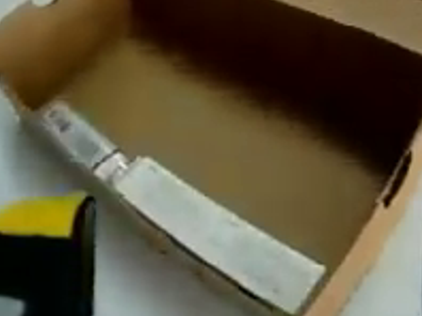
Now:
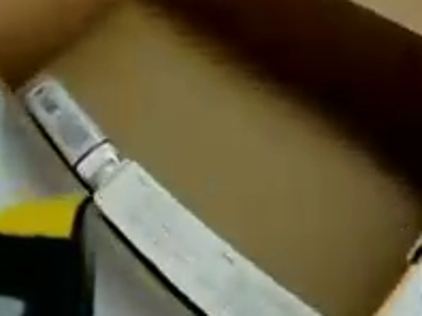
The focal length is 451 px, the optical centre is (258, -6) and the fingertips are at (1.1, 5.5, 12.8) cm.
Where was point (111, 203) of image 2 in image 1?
[129, 190]
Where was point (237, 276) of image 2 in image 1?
[242, 237]
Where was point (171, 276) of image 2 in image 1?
[183, 240]
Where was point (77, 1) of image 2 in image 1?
[79, 33]
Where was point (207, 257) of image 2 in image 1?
[214, 223]
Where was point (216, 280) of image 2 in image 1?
[223, 241]
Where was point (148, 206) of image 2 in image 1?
[160, 188]
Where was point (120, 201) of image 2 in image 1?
[136, 187]
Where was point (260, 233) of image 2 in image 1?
[258, 202]
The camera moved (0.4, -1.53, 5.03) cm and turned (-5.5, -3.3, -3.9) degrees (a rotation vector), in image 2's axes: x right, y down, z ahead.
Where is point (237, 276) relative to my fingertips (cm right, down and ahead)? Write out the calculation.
Match in image 1: (242, 237)
Lens distortion: too large to triangulate
Depth by eye: about 14.8 cm
Right of the camera: about -0.8 cm
Down from the camera: about 10.7 cm
Offset = (right, down, depth) - fingertips = (-0.8, 10.7, 14.8) - (1.1, 5.5, 12.8) = (-1.9, 5.2, 2.0) cm
Between the fingers? no
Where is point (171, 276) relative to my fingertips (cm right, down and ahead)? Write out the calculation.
Match in image 1: (183, 240)
Lens distortion: too large to triangulate
Depth by eye: about 14.7 cm
Right of the camera: about -3.4 cm
Down from the camera: about 10.8 cm
Offset = (right, down, depth) - fingertips = (-3.4, 10.8, 14.7) - (1.1, 5.5, 12.8) = (-4.5, 5.3, 1.9) cm
Between the fingers? no
